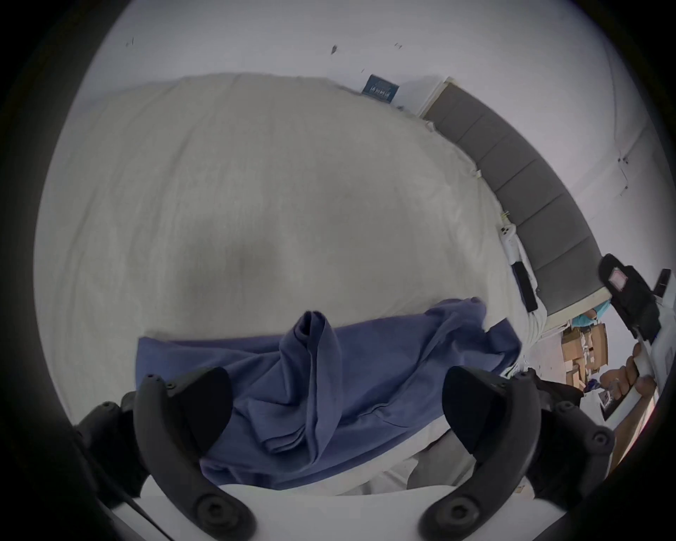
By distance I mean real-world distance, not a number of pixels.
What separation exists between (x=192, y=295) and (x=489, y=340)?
33.5cm

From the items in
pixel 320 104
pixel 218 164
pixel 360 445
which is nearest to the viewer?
pixel 360 445

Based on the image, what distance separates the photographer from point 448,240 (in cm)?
35.2

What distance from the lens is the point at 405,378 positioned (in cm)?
17.3

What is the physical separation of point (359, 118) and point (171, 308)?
1.994 ft

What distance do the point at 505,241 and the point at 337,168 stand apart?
1.769 feet

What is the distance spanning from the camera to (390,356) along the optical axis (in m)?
0.176

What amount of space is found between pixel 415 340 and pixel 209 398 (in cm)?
19.0

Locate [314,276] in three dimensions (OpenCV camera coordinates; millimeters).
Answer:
(-27, 6, 217)

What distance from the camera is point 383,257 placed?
0.267 meters

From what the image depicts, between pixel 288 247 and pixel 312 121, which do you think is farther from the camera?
pixel 312 121

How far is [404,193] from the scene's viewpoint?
35.4 centimetres

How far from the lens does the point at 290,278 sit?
0.675 feet

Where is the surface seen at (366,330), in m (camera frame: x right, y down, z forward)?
(0.028, 0.059, 0.190)

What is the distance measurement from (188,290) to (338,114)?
0.527 m

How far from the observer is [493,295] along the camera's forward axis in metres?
0.349

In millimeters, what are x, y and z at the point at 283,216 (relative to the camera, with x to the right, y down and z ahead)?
(-67, -67, 232)

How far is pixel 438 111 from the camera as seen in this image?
0.728m

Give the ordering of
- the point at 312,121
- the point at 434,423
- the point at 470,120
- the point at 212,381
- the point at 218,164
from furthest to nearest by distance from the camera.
1. the point at 470,120
2. the point at 312,121
3. the point at 218,164
4. the point at 434,423
5. the point at 212,381

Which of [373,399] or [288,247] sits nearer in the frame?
[373,399]

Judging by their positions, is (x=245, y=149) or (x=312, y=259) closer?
(x=312, y=259)

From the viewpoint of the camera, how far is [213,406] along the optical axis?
60mm

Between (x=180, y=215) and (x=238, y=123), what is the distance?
0.236 m
